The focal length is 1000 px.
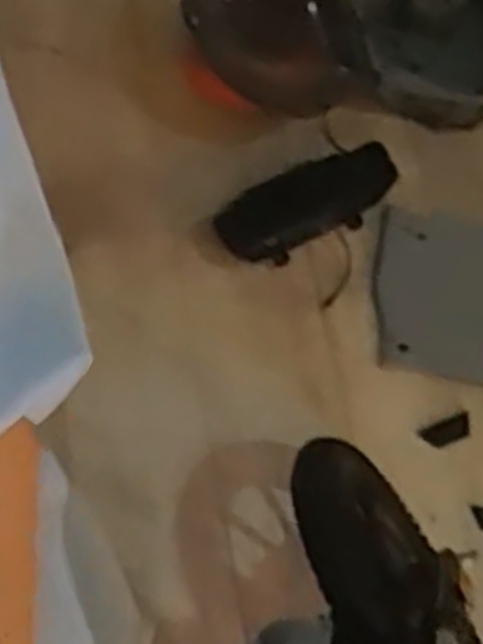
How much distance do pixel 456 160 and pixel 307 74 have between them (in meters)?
0.29

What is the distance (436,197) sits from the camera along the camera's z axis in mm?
1543

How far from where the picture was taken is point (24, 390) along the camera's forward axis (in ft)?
1.03

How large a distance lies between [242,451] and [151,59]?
0.62 m

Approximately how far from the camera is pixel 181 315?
148.3 cm

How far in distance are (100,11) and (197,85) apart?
0.21 metres

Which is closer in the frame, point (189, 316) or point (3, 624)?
point (3, 624)

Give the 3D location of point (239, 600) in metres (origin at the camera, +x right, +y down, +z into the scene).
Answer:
(-0.005, 0.379, 1.396)

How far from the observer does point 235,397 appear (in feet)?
4.77

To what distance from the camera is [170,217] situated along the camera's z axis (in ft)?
4.92

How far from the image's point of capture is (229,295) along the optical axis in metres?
1.49

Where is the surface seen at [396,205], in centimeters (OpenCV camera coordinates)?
(23.3, -17.8, 153.9)

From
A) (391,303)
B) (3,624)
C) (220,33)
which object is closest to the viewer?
(3,624)

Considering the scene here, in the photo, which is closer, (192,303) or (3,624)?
(3,624)

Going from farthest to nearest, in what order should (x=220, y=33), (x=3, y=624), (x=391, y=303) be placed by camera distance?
1. (x=391, y=303)
2. (x=220, y=33)
3. (x=3, y=624)

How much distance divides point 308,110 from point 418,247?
27.4 centimetres

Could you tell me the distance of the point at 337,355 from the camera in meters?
1.47

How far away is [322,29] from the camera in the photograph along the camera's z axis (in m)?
1.43

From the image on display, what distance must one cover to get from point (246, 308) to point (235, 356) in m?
0.07

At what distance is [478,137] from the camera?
1.51 metres

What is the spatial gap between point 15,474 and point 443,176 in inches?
51.22

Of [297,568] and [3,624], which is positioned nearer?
[3,624]

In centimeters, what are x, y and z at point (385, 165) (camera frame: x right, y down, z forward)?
(20.5, -22.5, 144.9)
